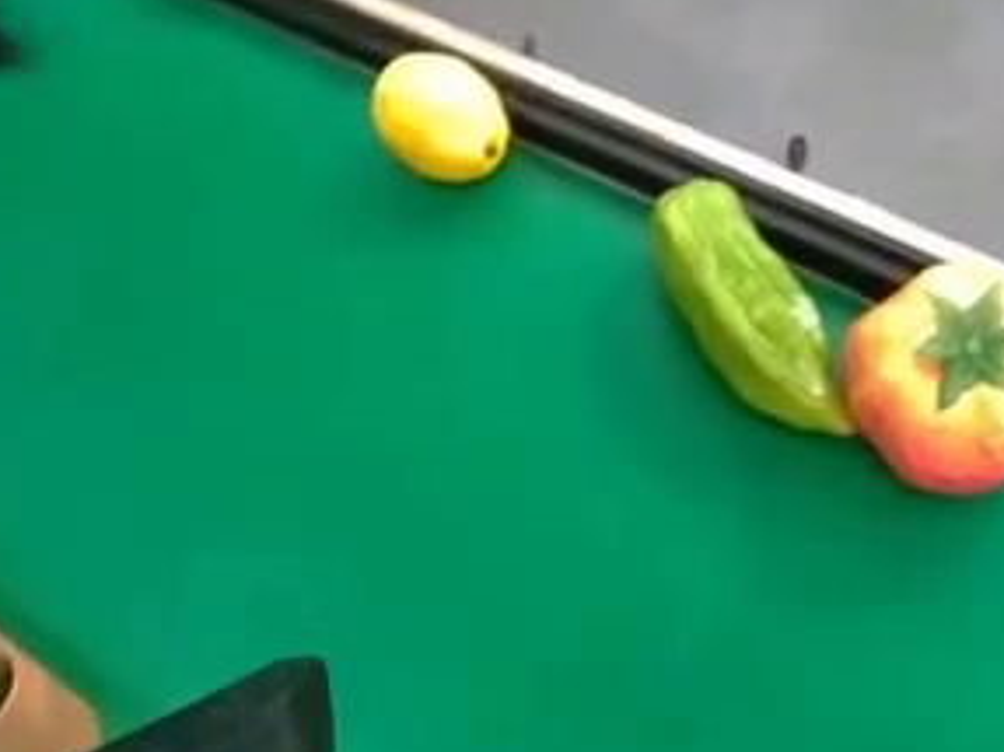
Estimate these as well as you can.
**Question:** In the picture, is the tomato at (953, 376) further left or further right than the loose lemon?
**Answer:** Right.

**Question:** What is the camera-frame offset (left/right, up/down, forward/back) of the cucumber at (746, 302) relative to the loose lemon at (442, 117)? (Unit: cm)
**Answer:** 12.8 cm right / 9.2 cm down / 6.0 cm back.

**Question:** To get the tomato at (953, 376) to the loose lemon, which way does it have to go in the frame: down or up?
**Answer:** Up.

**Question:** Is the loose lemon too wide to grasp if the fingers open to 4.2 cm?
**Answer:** Yes.

